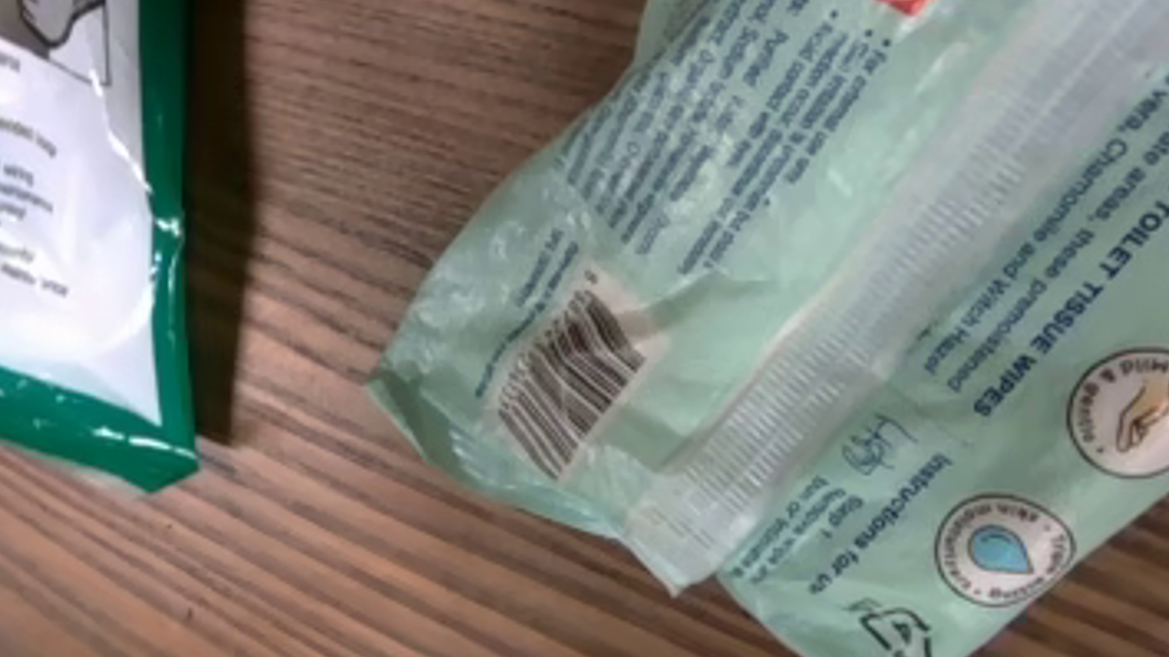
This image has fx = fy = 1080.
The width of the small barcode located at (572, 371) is 13 mm.
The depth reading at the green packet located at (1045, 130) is 97 mm.
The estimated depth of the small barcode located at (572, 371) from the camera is 129 mm.
